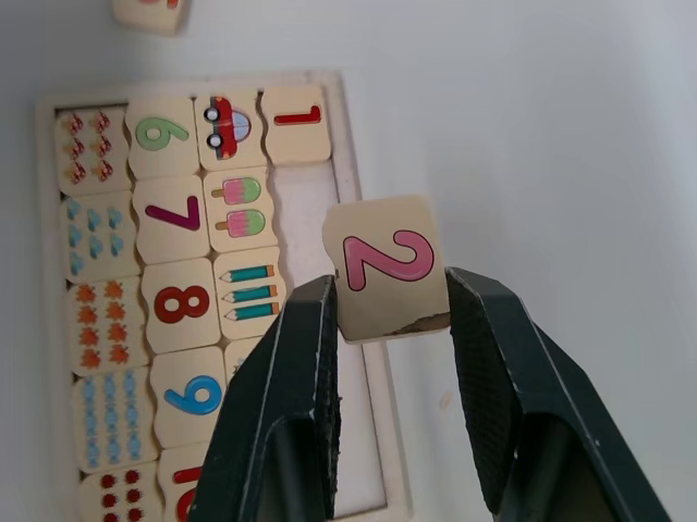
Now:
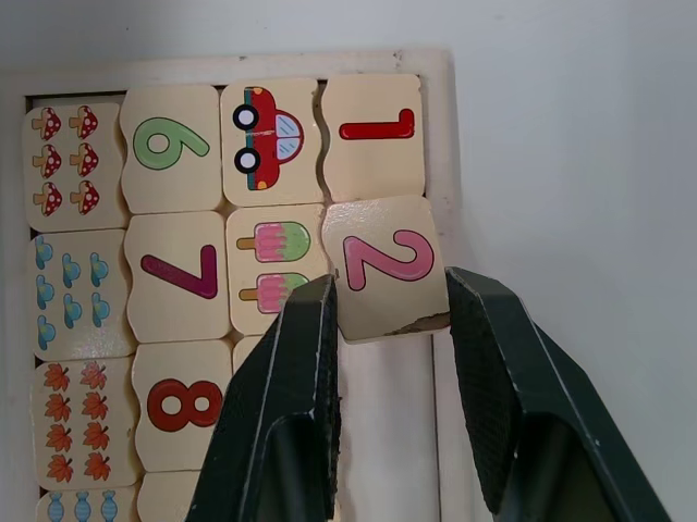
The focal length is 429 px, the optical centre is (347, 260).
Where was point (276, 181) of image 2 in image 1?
[235, 153]
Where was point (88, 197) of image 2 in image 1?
[105, 170]
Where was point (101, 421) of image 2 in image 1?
[120, 322]
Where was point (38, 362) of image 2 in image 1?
[70, 285]
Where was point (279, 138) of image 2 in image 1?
[235, 127]
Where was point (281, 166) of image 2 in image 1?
[238, 144]
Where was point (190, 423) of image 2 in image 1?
[185, 316]
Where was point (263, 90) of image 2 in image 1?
[222, 98]
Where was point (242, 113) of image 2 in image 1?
[209, 113]
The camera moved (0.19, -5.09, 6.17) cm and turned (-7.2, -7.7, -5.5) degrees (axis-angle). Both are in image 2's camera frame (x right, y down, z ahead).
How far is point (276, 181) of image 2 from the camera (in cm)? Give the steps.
Same point in image 1: (235, 153)
Lens distortion: small
With the camera's turn undone = (235, 153) rotated by (7.2, 7.7, 5.5) degrees = (305, 89)
Shift in y = 89 − 181 = -92 px
Pixels from centre = 89 − 260 = -171 px
Depth = (focal length × move down − pixels from centre × move ahead) ÷ shift = (429 × (-5.09) − (-171) × 6.17) ÷ (-92) = (-2183.61 − (-1055.07)) ÷ (-92) = -1128.54 ÷ (-92) = 12.3 cm
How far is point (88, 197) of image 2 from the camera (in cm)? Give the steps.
Same point in image 1: (105, 170)
Lens distortion: small
With the camera's turn undone = (105, 170) rotated by (7.2, 7.7, 5.5) degrees = (181, 100)
Shift in y = 100 − 197 = -97 px
Pixels from centre = 100 − 260 = -160 px
Depth = (focal length × move down − pixels from centre × move ahead) ÷ shift = (429 × (-5.09) − (-160) × 6.17) ÷ (-97) = (-2183.61 − (-987.2)) ÷ (-97) = -1196.41 ÷ (-97) = 12.3 cm
